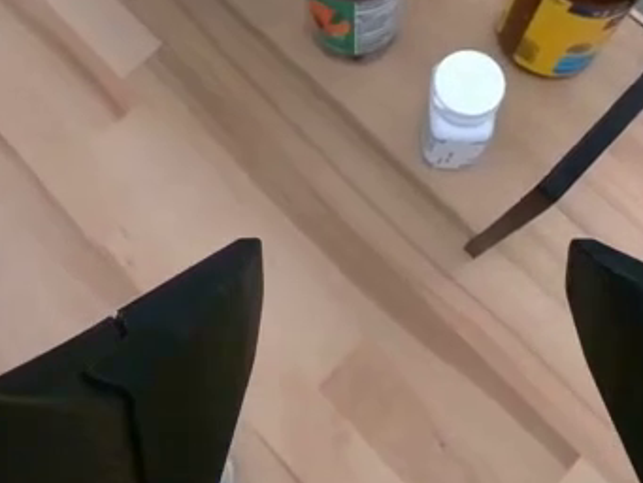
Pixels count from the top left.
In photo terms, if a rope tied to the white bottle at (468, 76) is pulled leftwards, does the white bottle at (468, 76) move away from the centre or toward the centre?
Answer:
toward the centre
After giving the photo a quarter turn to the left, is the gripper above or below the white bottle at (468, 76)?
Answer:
below
